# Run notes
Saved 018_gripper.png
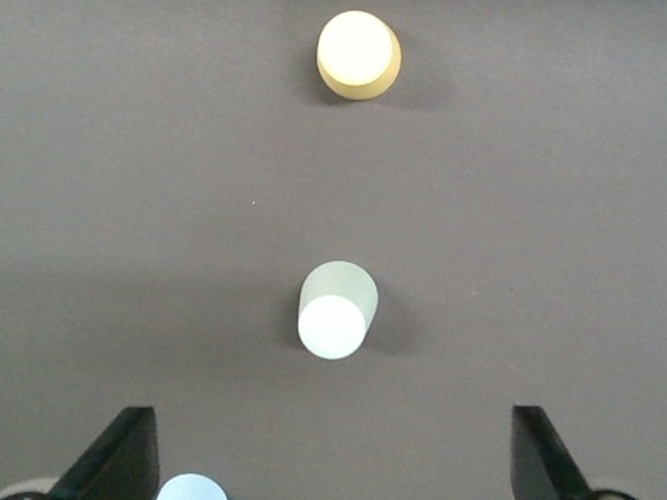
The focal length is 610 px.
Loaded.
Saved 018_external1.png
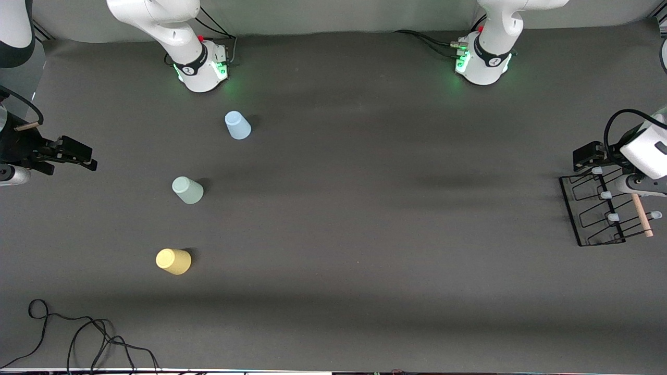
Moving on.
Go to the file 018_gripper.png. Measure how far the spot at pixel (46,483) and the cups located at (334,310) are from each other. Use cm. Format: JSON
{"result_cm": 40.1}

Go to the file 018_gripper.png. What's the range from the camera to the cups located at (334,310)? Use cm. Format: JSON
{"result_cm": 48.9}

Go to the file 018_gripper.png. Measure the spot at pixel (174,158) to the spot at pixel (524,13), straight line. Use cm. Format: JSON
{"result_cm": 34.9}

